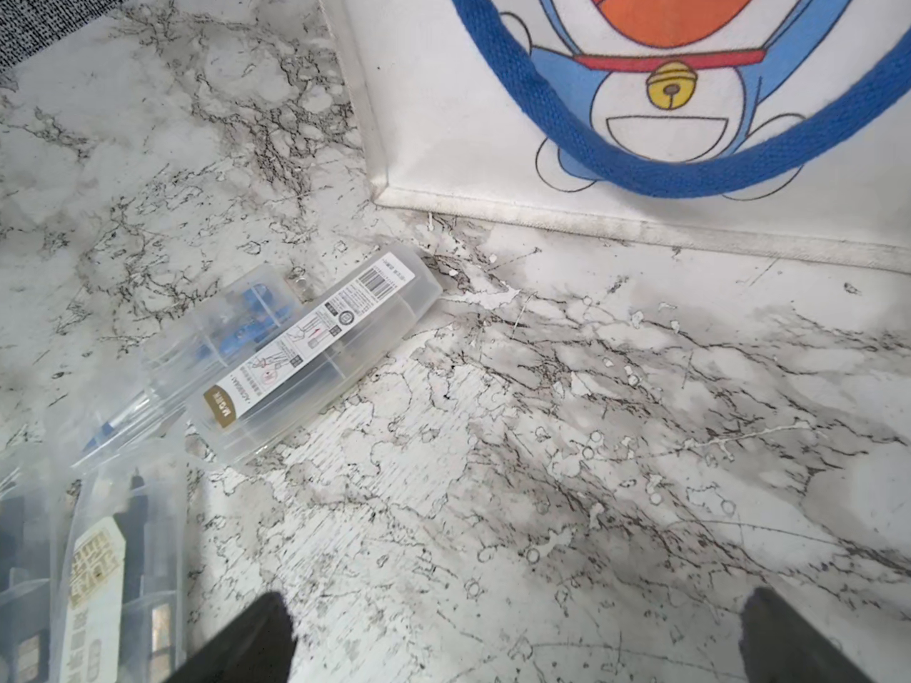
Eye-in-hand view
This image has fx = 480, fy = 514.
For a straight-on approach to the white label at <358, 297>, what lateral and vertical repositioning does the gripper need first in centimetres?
For a straight-on approach to the white label at <358, 297>, shift the end effector 8.2 cm left and 0.2 cm up.
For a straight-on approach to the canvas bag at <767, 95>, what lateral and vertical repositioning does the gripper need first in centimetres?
For a straight-on approach to the canvas bag, shift the end effector 9.9 cm right and 8.8 cm up.
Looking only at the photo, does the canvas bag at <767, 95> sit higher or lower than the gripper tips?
The canvas bag at <767, 95> is higher in the photo.
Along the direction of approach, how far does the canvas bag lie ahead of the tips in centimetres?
In the pointing direction, the distance still to close between the jaws and the canvas bag is 15.1 cm.
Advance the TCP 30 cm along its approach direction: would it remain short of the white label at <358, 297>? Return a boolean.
False
